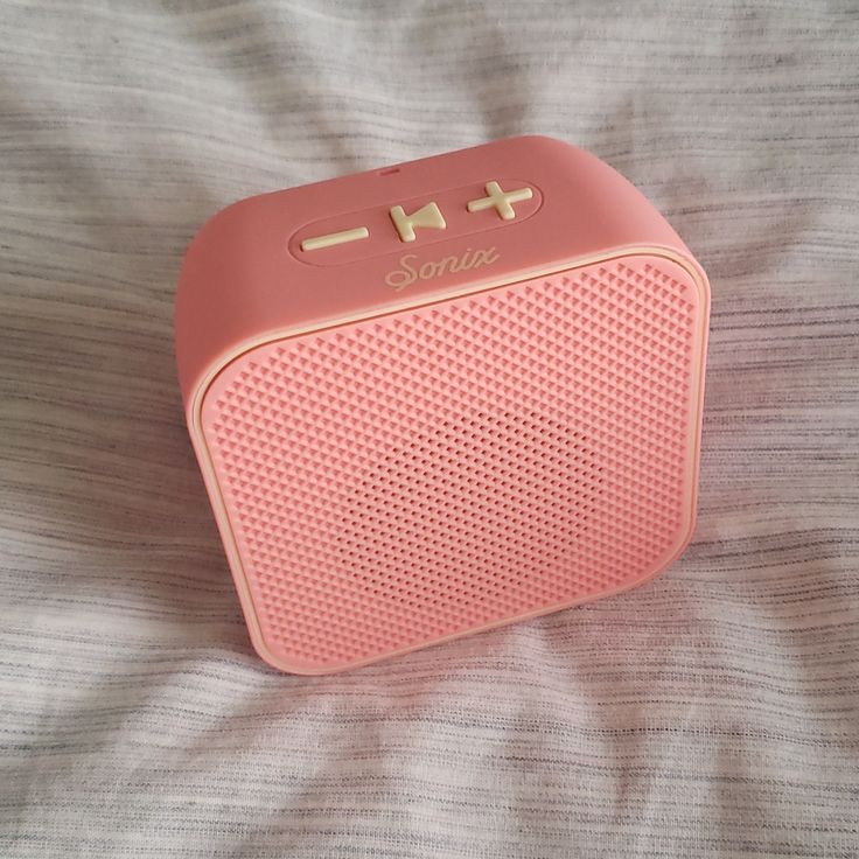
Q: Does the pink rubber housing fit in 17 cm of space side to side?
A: yes
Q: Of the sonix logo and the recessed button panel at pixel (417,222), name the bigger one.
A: the recessed button panel
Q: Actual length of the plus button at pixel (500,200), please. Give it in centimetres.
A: around 1.1 cm
